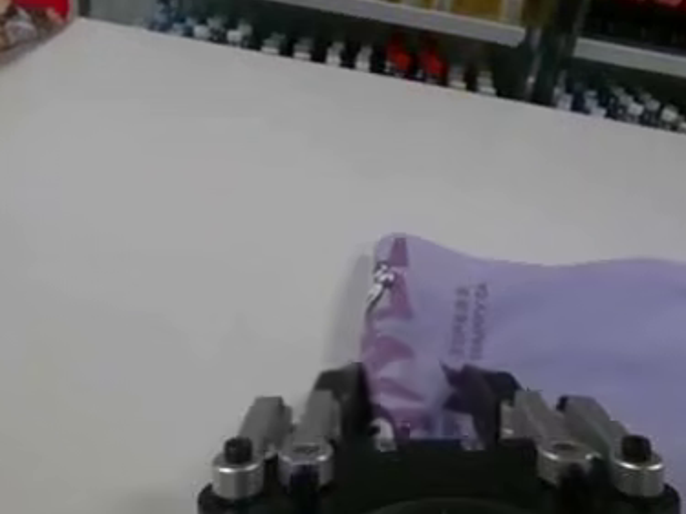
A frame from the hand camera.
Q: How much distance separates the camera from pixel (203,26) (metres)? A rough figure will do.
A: approximately 1.35m
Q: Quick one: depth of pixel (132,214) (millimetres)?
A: approximately 333mm
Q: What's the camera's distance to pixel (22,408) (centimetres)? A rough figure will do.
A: approximately 22cm
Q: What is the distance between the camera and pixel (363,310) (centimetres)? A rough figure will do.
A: approximately 29cm
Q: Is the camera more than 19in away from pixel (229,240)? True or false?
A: false
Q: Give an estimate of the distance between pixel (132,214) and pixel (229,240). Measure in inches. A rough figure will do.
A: approximately 2in
